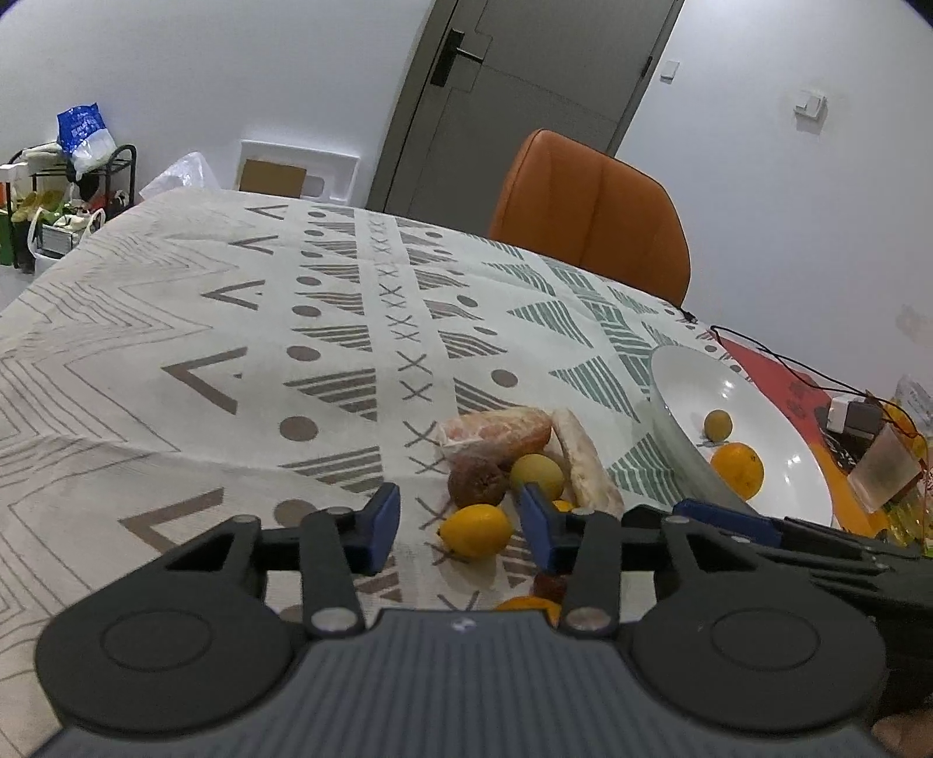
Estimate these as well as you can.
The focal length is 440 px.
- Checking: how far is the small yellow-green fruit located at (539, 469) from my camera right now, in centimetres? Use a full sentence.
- The distance from the camera to the small yellow-green fruit located at (539, 469) is 20 cm.
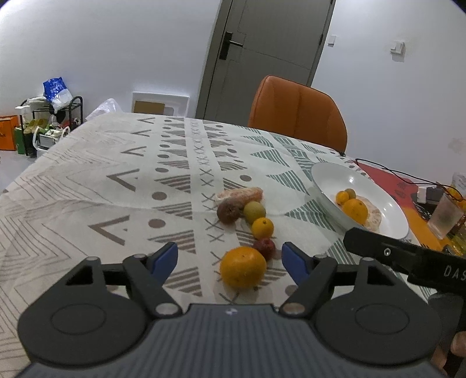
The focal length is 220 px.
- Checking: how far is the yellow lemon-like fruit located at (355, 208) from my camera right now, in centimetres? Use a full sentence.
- The distance from the camera to the yellow lemon-like fruit located at (355, 208) is 28 cm.
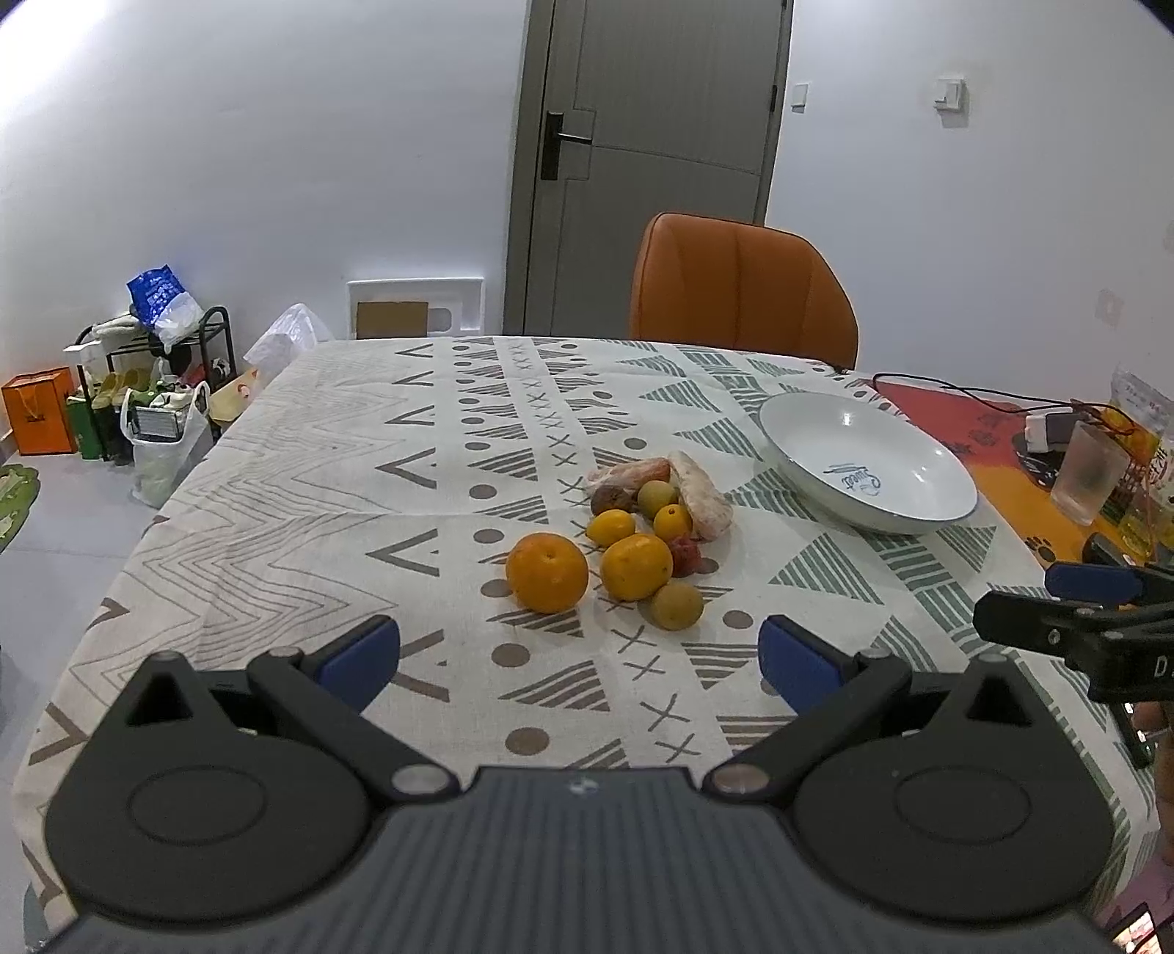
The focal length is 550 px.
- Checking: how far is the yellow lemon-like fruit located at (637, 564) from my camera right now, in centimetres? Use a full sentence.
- The distance from the camera to the yellow lemon-like fruit located at (637, 564) is 27 cm.
